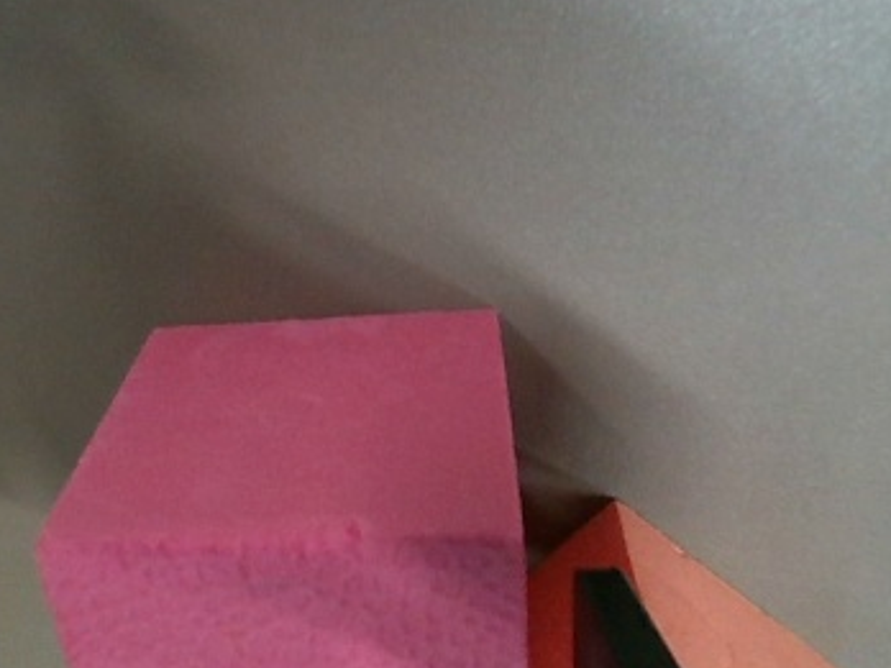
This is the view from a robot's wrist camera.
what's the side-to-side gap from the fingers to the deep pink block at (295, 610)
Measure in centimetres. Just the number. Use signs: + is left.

-0.4

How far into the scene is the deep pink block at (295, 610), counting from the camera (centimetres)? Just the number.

12.1

